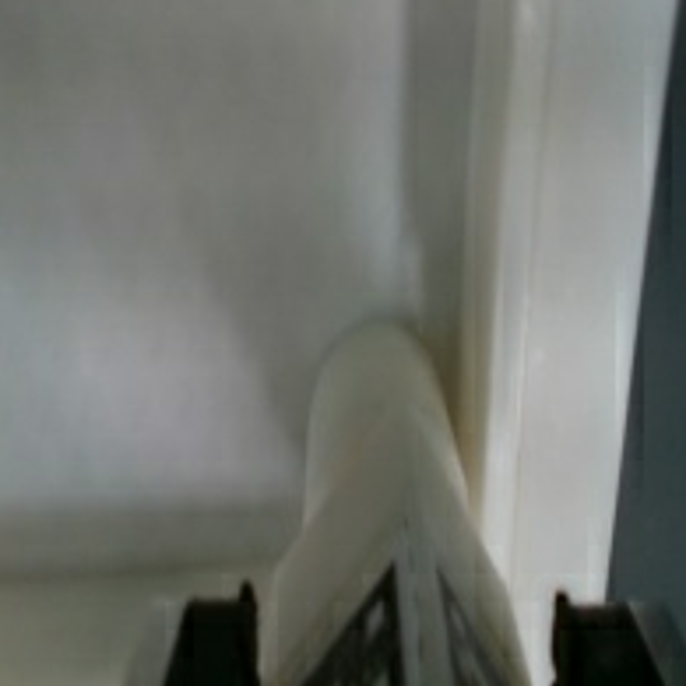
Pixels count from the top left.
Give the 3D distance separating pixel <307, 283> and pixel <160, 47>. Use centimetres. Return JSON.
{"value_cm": 4.0}

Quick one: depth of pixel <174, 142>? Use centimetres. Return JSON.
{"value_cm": 11.8}

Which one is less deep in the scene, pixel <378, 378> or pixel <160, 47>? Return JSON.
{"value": "pixel <378, 378>"}

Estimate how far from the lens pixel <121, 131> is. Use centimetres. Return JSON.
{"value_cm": 11.8}

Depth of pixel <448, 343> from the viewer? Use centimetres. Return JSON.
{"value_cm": 12.9}

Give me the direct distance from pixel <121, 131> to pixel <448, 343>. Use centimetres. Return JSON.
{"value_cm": 7.5}

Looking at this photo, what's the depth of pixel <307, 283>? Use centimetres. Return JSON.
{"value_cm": 12.5}

